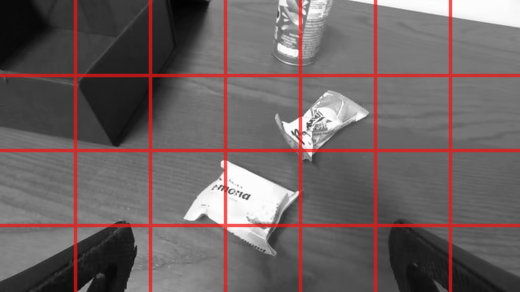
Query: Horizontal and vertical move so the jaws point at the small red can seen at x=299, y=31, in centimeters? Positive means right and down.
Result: [5.2, -6.3]
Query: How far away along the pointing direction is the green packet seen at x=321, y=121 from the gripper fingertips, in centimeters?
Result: 17.5
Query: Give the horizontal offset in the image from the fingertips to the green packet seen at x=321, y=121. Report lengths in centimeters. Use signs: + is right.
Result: 6.2
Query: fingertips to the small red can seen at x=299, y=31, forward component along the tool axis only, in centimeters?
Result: 28.8
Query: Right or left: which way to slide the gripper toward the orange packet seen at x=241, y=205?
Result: left
